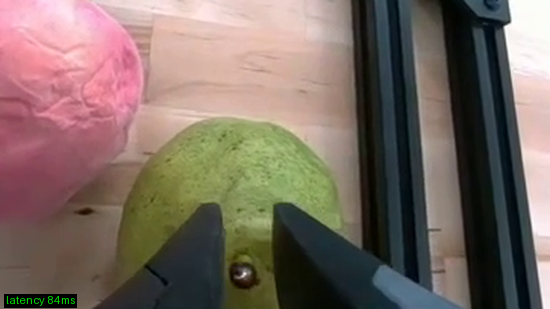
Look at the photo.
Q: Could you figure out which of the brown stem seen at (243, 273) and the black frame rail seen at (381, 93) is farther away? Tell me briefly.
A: The black frame rail is further away.
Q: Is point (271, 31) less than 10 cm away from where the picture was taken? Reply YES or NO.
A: NO
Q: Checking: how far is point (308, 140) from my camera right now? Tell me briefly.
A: About 23.5 cm.
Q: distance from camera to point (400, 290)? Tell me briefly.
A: That's 6.9 cm.
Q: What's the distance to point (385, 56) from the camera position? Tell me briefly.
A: 24.1 cm, roughly.
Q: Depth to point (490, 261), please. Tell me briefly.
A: Point (490, 261) sits about 24.1 cm away.
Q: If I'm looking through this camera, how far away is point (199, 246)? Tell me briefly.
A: Maybe 8.1 cm.
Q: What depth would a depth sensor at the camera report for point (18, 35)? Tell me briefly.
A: The camera is 12.7 cm from point (18, 35).
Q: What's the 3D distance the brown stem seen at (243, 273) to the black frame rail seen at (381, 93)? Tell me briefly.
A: They're about 14.7 cm apart.
